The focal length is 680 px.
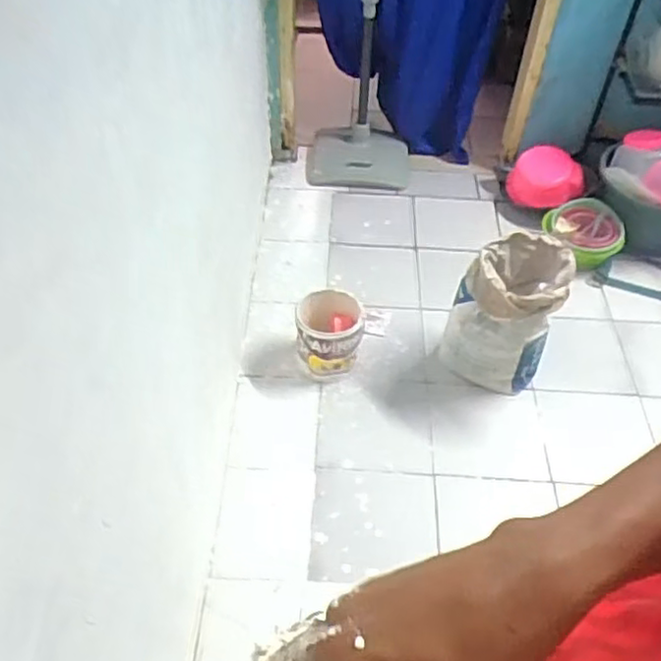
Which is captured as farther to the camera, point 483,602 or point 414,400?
point 414,400

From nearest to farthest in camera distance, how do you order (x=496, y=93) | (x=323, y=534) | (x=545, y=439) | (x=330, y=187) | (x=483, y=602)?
(x=483, y=602), (x=323, y=534), (x=545, y=439), (x=330, y=187), (x=496, y=93)

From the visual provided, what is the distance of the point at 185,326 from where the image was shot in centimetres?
182.4

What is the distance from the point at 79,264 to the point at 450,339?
108.8 centimetres

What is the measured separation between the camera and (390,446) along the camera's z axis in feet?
5.534

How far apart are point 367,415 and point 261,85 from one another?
100.6 cm

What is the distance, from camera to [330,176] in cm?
229.4

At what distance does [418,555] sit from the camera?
1.502m

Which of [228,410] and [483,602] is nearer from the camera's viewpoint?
[483,602]

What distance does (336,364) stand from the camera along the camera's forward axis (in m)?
1.755

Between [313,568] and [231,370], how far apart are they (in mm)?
596

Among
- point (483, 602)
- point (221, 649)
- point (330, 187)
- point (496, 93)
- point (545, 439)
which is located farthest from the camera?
point (496, 93)

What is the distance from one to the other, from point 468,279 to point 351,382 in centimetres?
41.8

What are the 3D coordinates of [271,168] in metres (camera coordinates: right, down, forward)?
(-0.192, -0.532, 2.250)

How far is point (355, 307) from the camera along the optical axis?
176.7 centimetres

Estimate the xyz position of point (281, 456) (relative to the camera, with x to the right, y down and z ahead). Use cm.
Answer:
(-12.6, 32.6, 176.7)

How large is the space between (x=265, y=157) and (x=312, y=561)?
49.40 inches

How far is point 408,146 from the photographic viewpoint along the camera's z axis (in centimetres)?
241.8

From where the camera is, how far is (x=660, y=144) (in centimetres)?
206.3

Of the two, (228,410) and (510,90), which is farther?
(510,90)

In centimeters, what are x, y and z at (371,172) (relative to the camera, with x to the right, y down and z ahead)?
(13.8, -53.5, 231.9)

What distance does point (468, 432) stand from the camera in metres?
1.725

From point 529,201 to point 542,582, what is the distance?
205.4 centimetres
